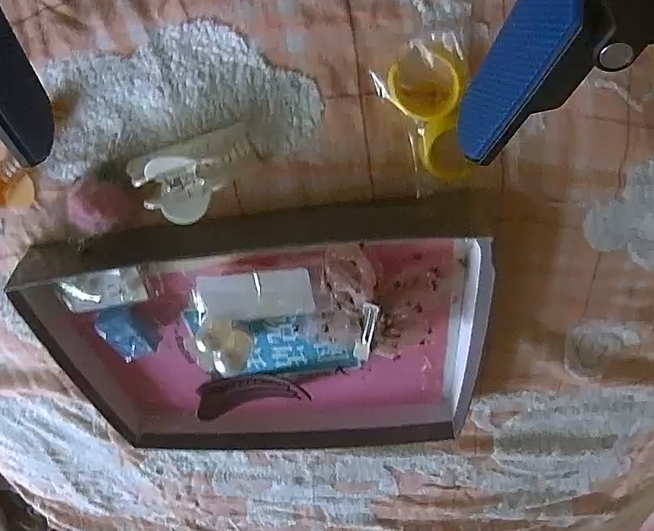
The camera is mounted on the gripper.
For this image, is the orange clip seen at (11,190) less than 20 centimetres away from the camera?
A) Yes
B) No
B) No
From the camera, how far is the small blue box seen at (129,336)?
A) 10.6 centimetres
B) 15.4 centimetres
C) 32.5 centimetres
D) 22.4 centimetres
C) 32.5 centimetres
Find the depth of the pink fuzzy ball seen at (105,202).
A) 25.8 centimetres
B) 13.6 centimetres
A) 25.8 centimetres
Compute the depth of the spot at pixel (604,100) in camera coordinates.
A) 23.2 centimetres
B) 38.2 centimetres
A) 23.2 centimetres
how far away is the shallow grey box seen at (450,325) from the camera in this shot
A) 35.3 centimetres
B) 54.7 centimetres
A) 35.3 centimetres
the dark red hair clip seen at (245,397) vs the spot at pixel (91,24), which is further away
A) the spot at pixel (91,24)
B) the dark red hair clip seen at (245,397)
B) the dark red hair clip seen at (245,397)
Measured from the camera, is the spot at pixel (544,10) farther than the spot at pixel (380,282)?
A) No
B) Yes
A) No
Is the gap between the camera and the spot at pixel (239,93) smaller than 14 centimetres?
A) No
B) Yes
A) No
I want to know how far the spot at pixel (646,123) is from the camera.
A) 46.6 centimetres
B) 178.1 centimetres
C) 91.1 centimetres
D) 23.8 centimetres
D) 23.8 centimetres
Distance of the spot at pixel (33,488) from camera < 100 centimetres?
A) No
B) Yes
B) Yes
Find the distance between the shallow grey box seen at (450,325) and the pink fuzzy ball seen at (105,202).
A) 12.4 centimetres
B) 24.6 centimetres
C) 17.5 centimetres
B) 24.6 centimetres
